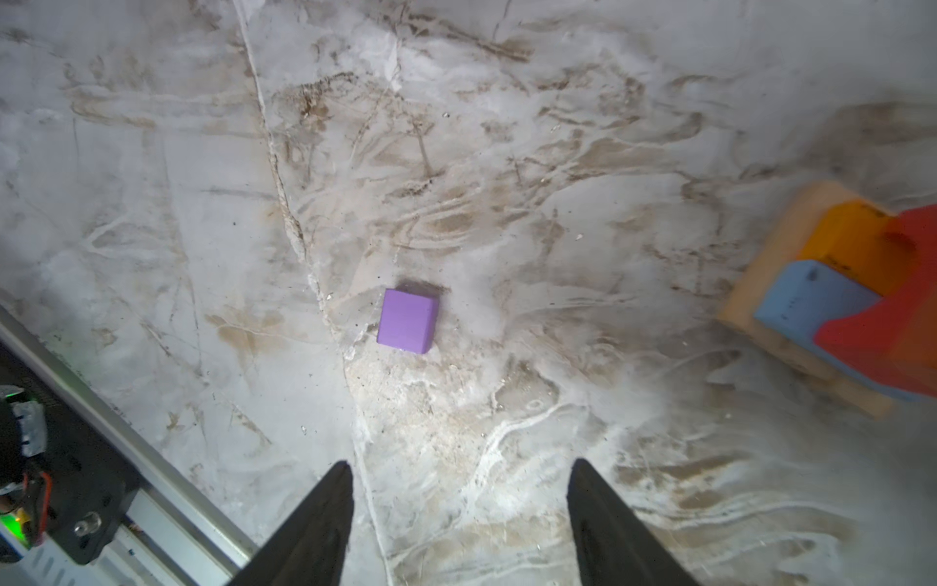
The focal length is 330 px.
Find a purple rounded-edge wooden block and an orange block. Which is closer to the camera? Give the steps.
Purple rounded-edge wooden block: at (408, 312), depth ≈ 18.4 cm
Orange block: at (850, 242), depth ≈ 13.8 cm
Depths: 13.8 < 18.4
Closer to the camera: orange block
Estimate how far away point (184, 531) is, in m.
0.225
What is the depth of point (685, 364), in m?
0.175
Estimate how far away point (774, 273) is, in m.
0.156
